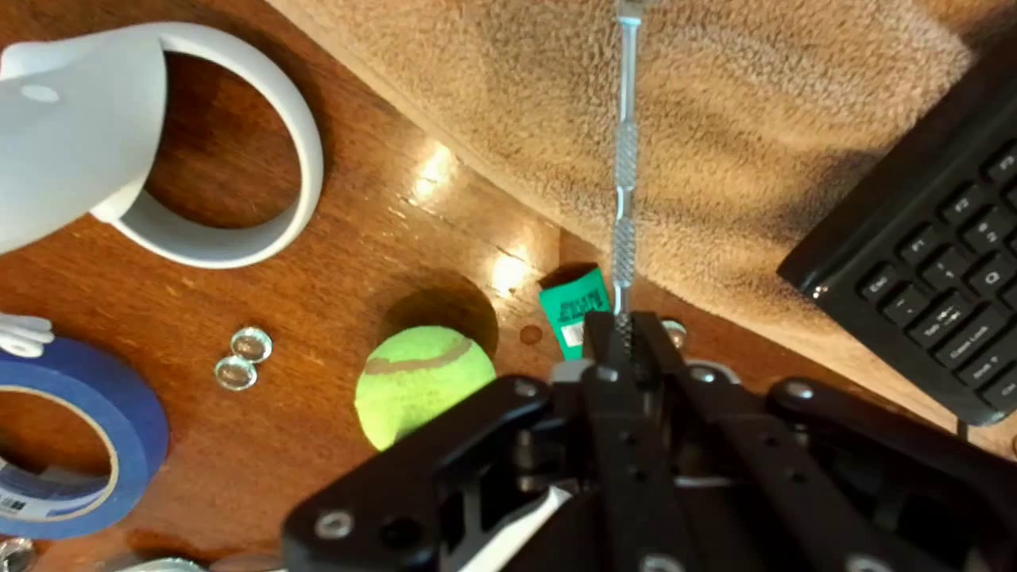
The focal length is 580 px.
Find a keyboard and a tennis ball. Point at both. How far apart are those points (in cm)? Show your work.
Keyboard: at (902, 264), depth ≈ 22.4 cm
Tennis ball: at (429, 366), depth ≈ 24.3 cm
Offset across the image ≈ 18.9 cm
Depth offset = 24.3 − 22.4 = 1.9 cm
Straight-line distance = √(offset across the image² + depth offset²) = √(18.9² + 1.9²) = 19.0 cm
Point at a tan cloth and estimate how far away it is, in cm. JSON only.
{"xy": [789, 84], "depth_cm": 22.4}
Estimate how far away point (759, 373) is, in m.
0.302
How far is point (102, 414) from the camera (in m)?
0.279
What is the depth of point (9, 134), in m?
0.151
